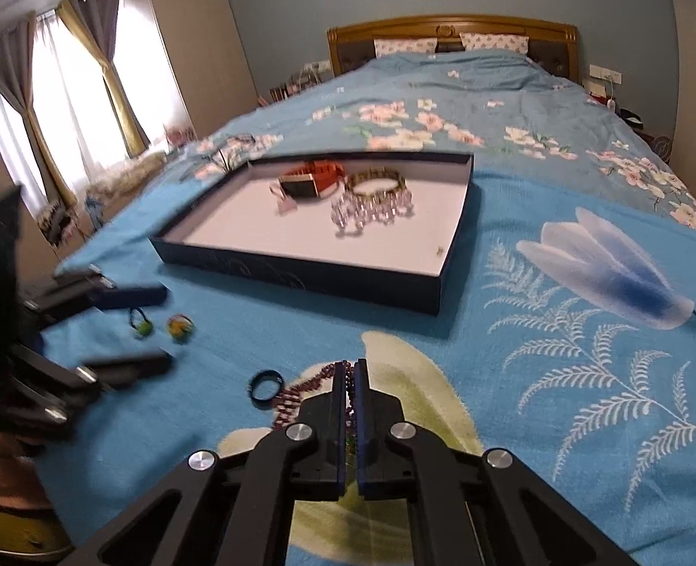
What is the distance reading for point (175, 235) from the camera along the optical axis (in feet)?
1.031

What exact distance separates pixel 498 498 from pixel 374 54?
95.55 inches

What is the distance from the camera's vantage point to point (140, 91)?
177.8cm

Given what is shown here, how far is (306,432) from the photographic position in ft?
0.252

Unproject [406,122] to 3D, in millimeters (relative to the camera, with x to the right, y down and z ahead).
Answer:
(135, -375, 649)

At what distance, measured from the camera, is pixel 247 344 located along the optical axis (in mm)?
195

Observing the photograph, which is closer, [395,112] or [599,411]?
[599,411]

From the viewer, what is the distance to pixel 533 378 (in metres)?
0.138

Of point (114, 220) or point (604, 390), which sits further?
point (114, 220)

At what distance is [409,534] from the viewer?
0.319 ft

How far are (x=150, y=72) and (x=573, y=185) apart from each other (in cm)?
291.0

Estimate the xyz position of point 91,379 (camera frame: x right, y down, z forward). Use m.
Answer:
(-0.123, 0.045, 0.106)

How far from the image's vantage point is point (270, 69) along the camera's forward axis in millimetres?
2322

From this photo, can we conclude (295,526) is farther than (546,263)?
No

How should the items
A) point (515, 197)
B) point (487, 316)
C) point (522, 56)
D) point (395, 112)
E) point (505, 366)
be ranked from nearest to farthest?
point (505, 366), point (487, 316), point (515, 197), point (395, 112), point (522, 56)

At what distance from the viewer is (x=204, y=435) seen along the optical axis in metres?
0.150

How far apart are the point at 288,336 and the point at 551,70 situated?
2192 millimetres

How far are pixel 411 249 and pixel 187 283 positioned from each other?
0.659 feet

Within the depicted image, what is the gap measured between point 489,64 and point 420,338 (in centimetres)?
183.3

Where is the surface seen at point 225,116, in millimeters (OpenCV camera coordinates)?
(-1090, -1500, 2354)

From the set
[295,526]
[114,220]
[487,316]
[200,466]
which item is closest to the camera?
[200,466]

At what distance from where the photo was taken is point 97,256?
0.373 m

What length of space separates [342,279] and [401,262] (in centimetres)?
5.2
